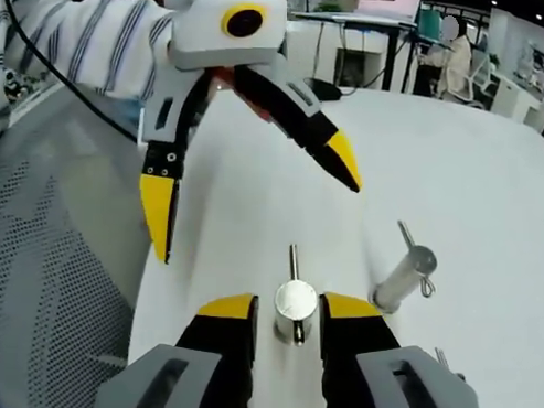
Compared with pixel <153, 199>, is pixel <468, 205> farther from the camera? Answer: Yep.
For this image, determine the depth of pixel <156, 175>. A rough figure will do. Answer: About 12cm.
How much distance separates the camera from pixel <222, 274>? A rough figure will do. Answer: About 17cm.
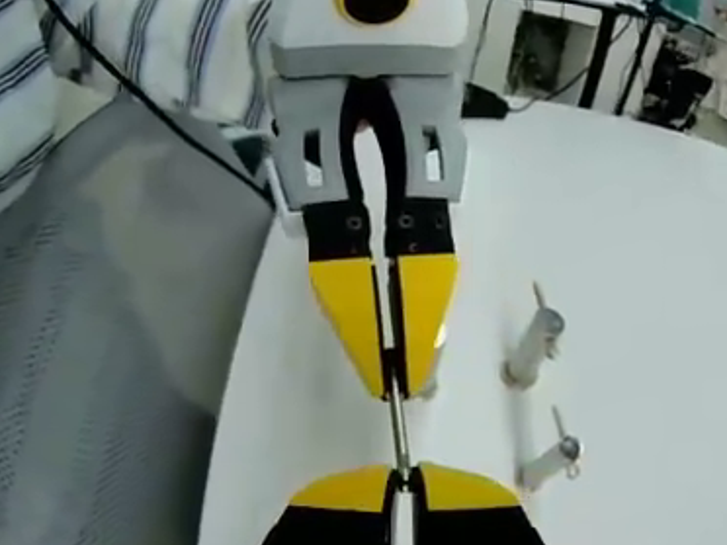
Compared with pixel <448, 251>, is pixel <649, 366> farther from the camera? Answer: Yep.
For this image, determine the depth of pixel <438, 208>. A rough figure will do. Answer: About 14cm.
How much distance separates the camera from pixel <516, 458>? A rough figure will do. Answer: About 22cm.
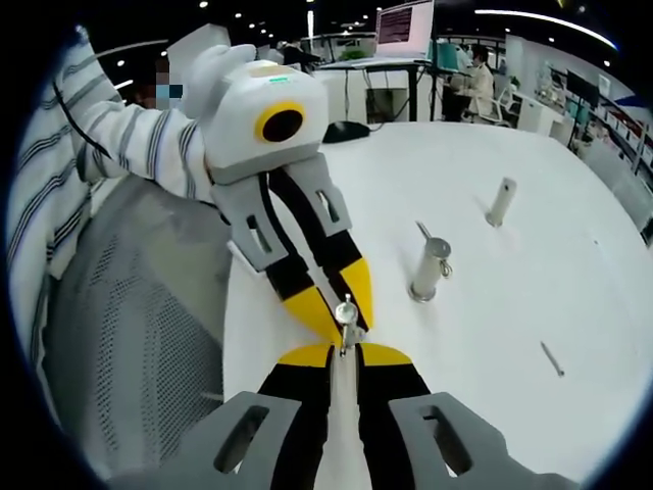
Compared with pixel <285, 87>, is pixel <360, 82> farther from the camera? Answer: Yep.
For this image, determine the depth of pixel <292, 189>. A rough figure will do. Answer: About 14cm.
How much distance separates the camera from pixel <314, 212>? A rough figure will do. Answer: About 14cm.
